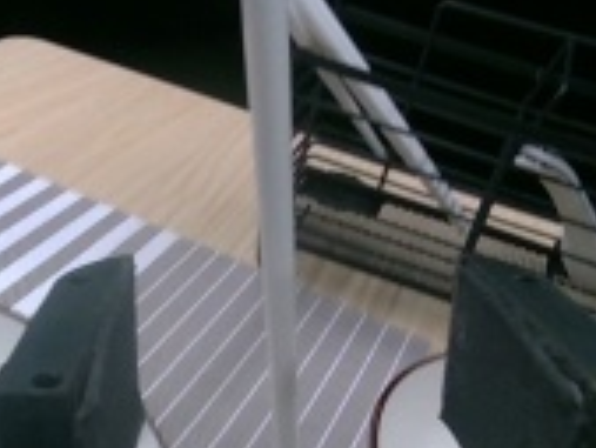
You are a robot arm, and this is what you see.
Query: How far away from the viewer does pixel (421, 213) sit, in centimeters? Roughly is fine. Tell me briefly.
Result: Measured from the camera, pixel (421, 213) is 48 cm away.
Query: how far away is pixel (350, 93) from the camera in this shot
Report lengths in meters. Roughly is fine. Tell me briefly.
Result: The estimated depth of pixel (350, 93) from the camera is 0.38 m.
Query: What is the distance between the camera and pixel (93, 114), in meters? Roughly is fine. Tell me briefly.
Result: In this image, the depth of pixel (93, 114) is roughly 0.55 m.
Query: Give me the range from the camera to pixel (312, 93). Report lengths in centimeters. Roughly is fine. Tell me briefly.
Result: In this image, the depth of pixel (312, 93) is roughly 39 cm.
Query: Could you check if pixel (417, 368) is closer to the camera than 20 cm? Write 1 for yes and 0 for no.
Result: 0
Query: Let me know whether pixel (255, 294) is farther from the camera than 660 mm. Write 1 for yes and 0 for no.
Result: 0
